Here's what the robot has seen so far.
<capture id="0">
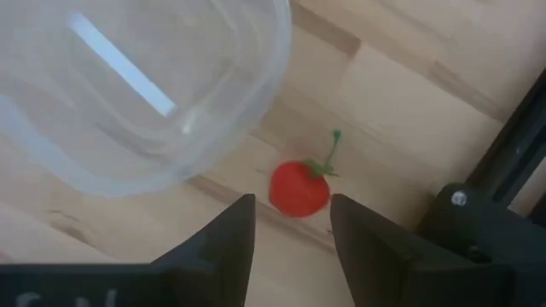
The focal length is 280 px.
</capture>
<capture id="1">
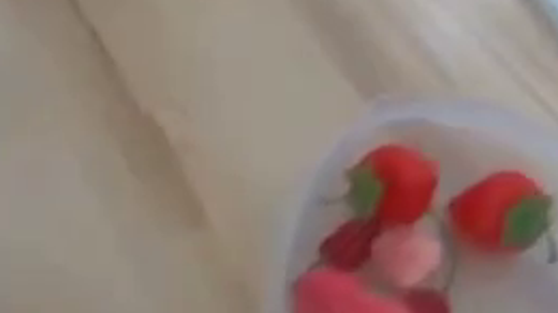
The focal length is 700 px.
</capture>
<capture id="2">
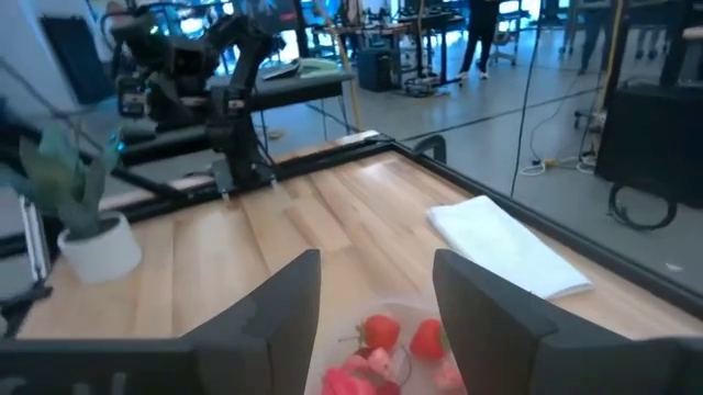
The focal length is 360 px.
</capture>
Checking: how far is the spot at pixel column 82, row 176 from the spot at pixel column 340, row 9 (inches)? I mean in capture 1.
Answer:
It's about 7.4 inches.
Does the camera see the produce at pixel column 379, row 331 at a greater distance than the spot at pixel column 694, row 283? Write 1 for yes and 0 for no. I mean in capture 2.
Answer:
0
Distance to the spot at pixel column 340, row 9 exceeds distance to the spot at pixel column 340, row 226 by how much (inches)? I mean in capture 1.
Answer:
The spot at pixel column 340, row 9 sits 4.4 inches further back.
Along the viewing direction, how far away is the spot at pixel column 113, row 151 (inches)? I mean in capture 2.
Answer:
Looks like 21.5 inches.
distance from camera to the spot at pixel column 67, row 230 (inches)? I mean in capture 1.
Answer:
Depth: 12.7 inches.
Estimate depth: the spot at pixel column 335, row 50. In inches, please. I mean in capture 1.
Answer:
Maybe 16.1 inches.
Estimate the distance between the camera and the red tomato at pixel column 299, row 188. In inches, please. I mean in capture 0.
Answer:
Depth: 7.0 inches.
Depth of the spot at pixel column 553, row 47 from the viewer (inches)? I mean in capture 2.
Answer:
Approximately 186.2 inches.
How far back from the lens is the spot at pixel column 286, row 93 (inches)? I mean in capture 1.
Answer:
Its depth is about 15.3 inches.
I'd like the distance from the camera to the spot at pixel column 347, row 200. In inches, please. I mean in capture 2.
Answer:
About 27.1 inches from the camera.
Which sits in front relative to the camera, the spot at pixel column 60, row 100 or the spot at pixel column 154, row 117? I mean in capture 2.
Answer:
The spot at pixel column 154, row 117 is closest.
